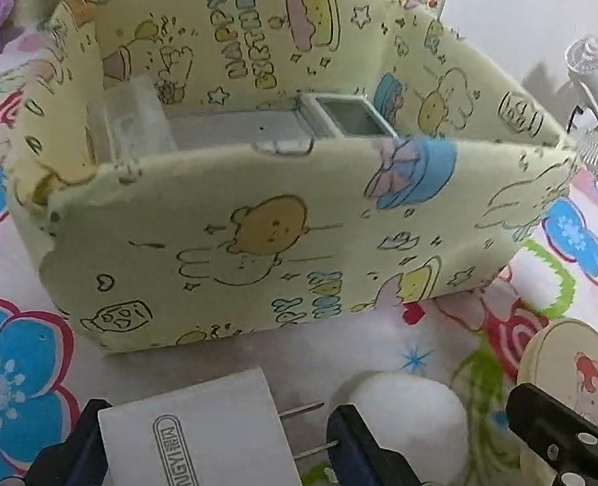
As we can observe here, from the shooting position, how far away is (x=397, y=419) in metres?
0.14

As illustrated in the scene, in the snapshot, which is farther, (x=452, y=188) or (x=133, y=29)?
(x=133, y=29)

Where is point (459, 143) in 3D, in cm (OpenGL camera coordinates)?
(4.6, 2.9, -10.9)

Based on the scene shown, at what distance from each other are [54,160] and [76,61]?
0.262 ft

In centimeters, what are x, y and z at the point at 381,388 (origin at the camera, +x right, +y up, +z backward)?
(3.3, -5.4, -14.7)

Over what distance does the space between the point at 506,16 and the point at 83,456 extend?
785mm

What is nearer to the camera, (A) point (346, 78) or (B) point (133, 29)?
(B) point (133, 29)

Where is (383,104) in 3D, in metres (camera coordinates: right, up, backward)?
(0.057, 0.090, -0.252)

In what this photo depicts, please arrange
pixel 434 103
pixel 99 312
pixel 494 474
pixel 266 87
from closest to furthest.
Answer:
pixel 99 312 < pixel 494 474 < pixel 434 103 < pixel 266 87

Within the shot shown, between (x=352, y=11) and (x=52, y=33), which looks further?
(x=352, y=11)

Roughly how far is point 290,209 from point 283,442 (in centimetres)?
5.6

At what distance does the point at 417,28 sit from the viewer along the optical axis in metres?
0.21

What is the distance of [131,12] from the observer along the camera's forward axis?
0.17m

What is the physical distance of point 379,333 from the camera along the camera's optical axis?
0.594 feet

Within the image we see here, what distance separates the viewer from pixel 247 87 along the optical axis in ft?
0.76

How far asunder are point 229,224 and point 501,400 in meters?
0.16

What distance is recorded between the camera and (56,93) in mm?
110

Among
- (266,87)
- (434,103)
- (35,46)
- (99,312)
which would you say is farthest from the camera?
(35,46)

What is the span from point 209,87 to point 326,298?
14.4 centimetres

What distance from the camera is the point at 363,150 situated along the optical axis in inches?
3.80

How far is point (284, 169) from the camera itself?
0.09 meters

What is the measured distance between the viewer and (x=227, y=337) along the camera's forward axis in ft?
0.54

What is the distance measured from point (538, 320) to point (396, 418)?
12.4cm
